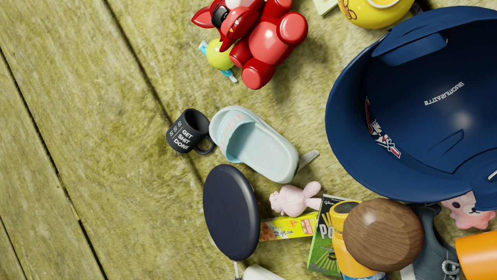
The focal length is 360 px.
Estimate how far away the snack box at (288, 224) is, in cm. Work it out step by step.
Edge pixels: (260, 229), (316, 222)
True size ~ 11.5 cm
Size in the image = sqrt((316 - 260)**2 + (229 - 222)**2) = 56 px
Distance = focal length * true size / size in the image = 360 * 11.5 / 56 = 73.9 cm
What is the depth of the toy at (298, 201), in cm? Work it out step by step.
Edge pixels: (270, 205), (321, 199)
True size ~ 9.9 cm
Size in the image = sqrt((321 - 270)**2 + (205 - 199)**2) = 51 px
Distance = focal length * true size / size in the image = 360 * 9.9 / 51 = 69.9 cm
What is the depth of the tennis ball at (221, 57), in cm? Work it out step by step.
Edge pixels: (219, 37), (219, 69)
True size ~ 6.5 cm
Size in the image = 69 - 37 = 32 px
Distance = focal length * true size / size in the image = 360 * 6.5 / 32 = 73.1 cm
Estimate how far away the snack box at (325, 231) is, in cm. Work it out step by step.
Edge pixels: (336, 196), (322, 274)
True size ~ 14.4 cm
Size in the image = sqrt((336 - 322)**2 + (274 - 196)**2) = 79 px
Distance = focal length * true size / size in the image = 360 * 14.4 / 79 = 65.6 cm
